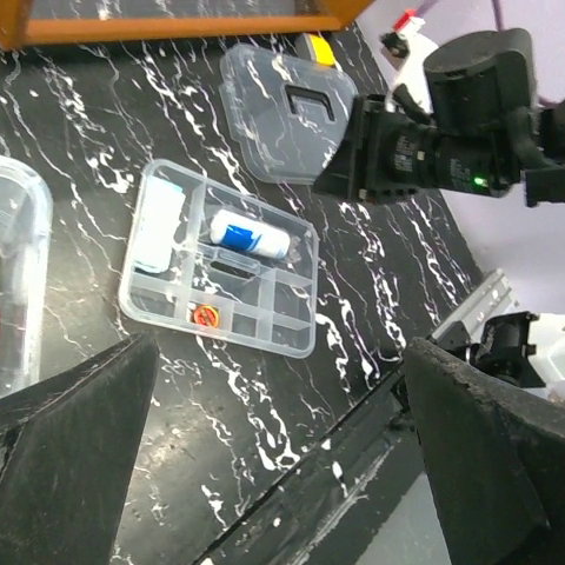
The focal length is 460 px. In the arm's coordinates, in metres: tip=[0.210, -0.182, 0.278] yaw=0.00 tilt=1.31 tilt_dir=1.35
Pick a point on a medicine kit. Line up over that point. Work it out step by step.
Medicine kit: at (223, 265)
Spot straight below the gripper: (60, 407)
Error right in the picture ≈ 0.130 m
Error up in the picture ≈ 0.149 m
Picture right, in the arm's axes = (cos(yaw), sin(yaw)) = (cos(0.00), sin(0.00)) = (1.000, 0.000)
Picture up, in the arm's axes = (-sin(yaw), cos(yaw)) = (0.000, 1.000)
Move = error right · picture right + error up · picture up = 0.130 · (1.000, 0.000) + 0.149 · (0.000, 1.000) = (0.130, 0.149) m
Target = tip + move = (0.210, -0.182) + (0.130, 0.149) = (0.340, -0.033) m
Distance to move = √(0.130² + 0.149²) = 0.198 m
Lined up before moving (within 0.02 m)? 0.198 ≥ 0.02, so no
